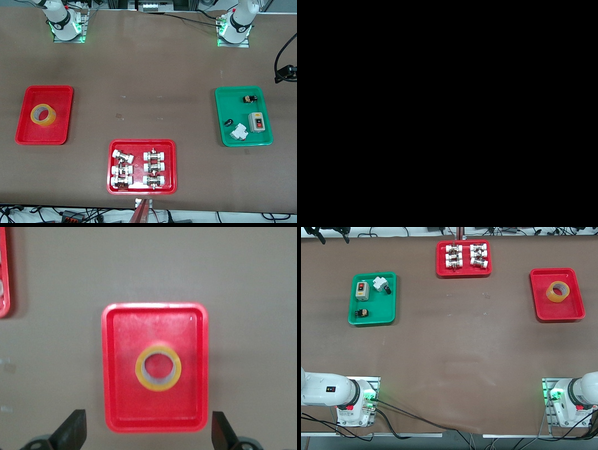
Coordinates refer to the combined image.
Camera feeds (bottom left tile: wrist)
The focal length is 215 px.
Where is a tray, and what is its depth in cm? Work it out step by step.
Position in the image: (119, 398)
Endpoints: (155, 303), (155, 433)
Apparent size = 433 - 303 = 130 px
True size: about 33.2 cm
Distance from the camera = focal length * true size / apparent size = 215 * 33.2 / 130 = 54.9 cm
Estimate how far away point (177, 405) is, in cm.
57.7
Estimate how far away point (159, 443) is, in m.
0.58
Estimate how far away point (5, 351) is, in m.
0.56
